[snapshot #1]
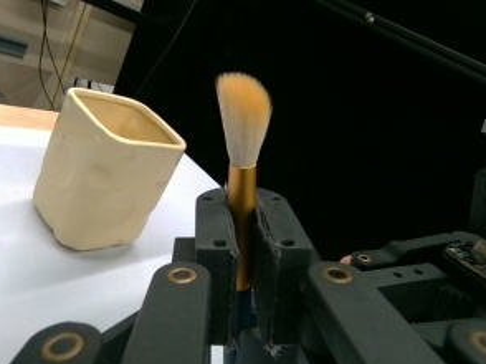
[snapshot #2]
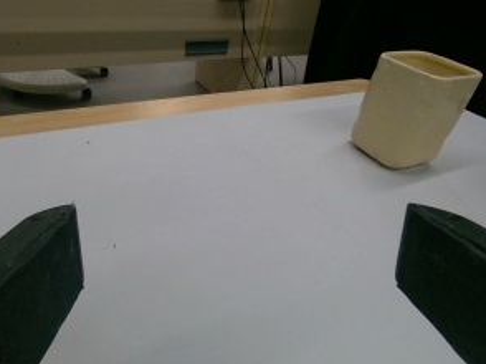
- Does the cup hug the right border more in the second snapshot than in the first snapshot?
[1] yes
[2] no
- 1
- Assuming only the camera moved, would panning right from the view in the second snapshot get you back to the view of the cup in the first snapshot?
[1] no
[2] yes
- 2
